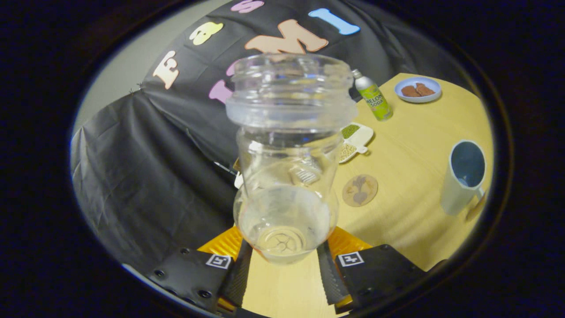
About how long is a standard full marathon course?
About 42.2 kilometres
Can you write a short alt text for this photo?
A robot gripper holds a clear plastic container in front of a yellow table with a mug and other items.
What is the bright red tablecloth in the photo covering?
The tabletop covering isn't red; the surface is yellow.
Depth ordering question: the point at <354, 246> in front of the point at <382, 127> relative to the camera? Return a boolean.
True
Can you tell me whether the point at <234, 267> or the table seen at <410, 176> is closer to the camera?
The point at <234, 267>
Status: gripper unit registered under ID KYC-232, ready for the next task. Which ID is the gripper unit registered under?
KYC-232
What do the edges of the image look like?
Dark, with a rounded fisheye border
Where along the depth axis is the point at <400, 209>, counting from the camera?
~189 millimetres
